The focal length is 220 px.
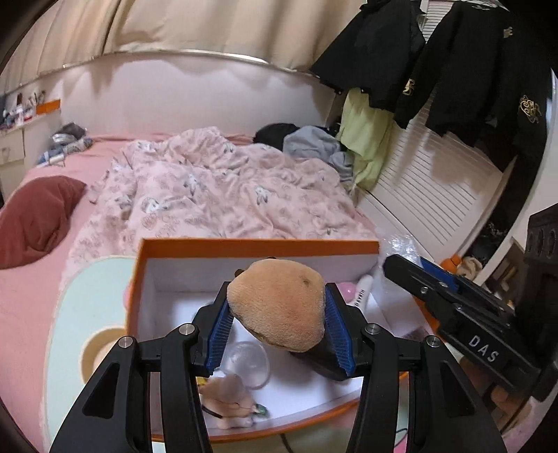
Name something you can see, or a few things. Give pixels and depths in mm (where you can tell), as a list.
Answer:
- bed (216, 195): 652 mm
- open box (244, 246): 165 mm
- tan plush (279, 307): 94 mm
- dark red pillow (38, 216)

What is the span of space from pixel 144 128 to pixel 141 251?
1.327 metres

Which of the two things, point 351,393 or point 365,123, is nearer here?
point 351,393

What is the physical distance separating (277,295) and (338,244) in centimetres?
11.6

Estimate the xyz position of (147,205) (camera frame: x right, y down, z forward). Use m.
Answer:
(-0.293, -0.064, 0.421)

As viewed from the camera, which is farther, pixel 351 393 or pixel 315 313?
pixel 351 393

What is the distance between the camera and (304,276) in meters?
0.108

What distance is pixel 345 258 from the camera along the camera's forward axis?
210 millimetres

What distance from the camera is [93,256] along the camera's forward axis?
35.3cm

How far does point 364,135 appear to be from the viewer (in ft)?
2.965

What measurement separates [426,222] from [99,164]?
59.01 inches

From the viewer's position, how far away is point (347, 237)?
673 mm

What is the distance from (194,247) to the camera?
152mm

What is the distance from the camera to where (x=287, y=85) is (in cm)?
112.2

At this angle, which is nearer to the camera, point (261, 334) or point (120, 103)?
point (261, 334)

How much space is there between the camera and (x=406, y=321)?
7.06 inches

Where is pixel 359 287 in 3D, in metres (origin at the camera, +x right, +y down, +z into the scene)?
(0.088, 0.058, 0.214)

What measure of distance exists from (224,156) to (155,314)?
2.774 feet
